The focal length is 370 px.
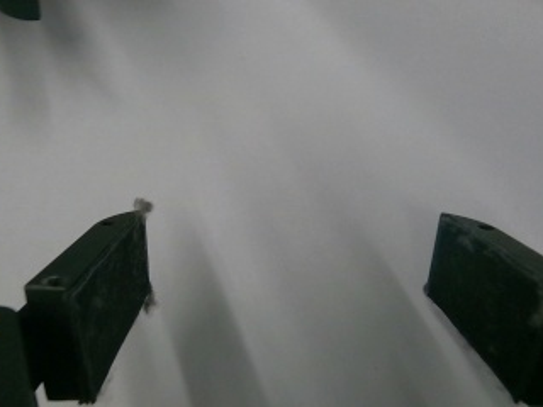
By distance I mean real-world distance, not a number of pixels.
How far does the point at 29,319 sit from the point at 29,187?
0.343ft

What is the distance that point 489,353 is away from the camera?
76 millimetres

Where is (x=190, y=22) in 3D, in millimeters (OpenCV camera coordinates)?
(-40, -91, 182)

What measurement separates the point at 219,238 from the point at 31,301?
0.072 m

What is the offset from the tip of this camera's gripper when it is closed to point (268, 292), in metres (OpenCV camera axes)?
(-0.004, 0.022, 0.006)

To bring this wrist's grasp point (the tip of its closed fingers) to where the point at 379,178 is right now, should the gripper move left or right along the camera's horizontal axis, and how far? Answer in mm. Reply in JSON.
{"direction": "right", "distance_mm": 36}

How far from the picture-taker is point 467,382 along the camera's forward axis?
4.10 inches

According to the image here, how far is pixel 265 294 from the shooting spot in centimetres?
11.8

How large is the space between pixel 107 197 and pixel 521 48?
0.593 ft

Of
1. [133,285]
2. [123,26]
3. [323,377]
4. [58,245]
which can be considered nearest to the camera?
[133,285]

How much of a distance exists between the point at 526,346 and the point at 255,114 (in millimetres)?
118

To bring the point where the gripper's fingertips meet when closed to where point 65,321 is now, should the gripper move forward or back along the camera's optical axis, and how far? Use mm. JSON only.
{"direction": "back", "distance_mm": 53}

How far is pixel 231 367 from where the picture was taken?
0.109 meters

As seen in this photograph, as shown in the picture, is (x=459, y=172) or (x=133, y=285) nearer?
(x=133, y=285)

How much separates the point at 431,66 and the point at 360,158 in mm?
56

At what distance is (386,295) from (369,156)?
5.2cm

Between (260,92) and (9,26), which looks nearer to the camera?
(260,92)

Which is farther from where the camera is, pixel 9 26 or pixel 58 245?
pixel 9 26

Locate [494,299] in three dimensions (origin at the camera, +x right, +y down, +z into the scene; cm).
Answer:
(4.4, 1.9, 7.5)

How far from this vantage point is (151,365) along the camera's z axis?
4.35 inches

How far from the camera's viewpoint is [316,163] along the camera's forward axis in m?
0.140

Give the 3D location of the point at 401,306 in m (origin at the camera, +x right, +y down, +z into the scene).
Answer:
(0.040, 0.031, 0.115)

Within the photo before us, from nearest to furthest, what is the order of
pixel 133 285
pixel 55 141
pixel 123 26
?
pixel 133 285, pixel 55 141, pixel 123 26

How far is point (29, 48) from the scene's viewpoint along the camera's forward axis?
7.20 inches

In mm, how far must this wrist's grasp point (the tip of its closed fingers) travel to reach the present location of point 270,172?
33

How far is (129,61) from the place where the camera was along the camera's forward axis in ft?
0.567

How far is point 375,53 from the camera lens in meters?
0.164
